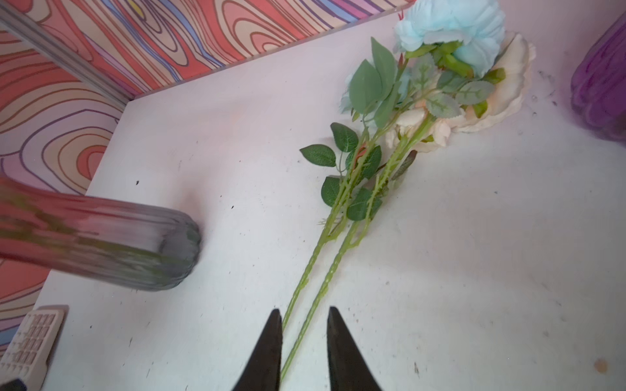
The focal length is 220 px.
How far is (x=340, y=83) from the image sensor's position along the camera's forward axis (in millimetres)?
313

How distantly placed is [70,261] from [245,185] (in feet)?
0.62

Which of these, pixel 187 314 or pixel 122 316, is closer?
pixel 187 314

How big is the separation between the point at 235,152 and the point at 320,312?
252 millimetres

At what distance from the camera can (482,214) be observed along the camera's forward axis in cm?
19.3

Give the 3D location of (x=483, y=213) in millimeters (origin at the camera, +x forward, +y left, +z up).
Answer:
(193, -162, -15)

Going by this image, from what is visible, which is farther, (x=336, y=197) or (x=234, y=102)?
(x=234, y=102)

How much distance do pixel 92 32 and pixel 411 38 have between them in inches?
25.84

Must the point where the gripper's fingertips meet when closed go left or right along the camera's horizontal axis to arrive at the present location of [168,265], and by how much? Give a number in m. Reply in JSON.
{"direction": "left", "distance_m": 0.160}

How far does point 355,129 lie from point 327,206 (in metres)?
0.10

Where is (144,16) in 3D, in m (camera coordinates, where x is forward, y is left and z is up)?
(0.425, 0.302, 0.327)

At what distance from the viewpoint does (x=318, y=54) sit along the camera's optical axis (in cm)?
35.5

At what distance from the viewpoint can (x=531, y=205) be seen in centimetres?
18.1

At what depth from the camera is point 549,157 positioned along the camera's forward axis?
7.39 inches

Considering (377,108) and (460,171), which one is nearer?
(377,108)

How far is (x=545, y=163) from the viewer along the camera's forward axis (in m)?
0.19

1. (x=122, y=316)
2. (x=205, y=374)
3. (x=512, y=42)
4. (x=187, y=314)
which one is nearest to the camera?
(x=512, y=42)

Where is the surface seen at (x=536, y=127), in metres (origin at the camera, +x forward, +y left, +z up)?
(0.199, -0.216, 0.058)

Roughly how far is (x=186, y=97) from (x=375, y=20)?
1.299 feet

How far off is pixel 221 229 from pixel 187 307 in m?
0.10

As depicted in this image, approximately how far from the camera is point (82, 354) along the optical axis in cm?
33.5

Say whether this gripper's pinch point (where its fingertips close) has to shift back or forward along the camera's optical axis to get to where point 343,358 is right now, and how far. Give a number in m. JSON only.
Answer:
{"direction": "back", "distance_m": 0.029}

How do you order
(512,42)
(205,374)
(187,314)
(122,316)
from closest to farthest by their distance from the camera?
1. (512,42)
2. (205,374)
3. (187,314)
4. (122,316)

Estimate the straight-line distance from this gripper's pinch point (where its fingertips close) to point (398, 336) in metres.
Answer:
0.14

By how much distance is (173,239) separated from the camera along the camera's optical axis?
0.903 feet

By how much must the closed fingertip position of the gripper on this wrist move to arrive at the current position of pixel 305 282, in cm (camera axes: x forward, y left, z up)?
(13.9, -0.7, -3.7)

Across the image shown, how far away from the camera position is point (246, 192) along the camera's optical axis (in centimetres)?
31.3
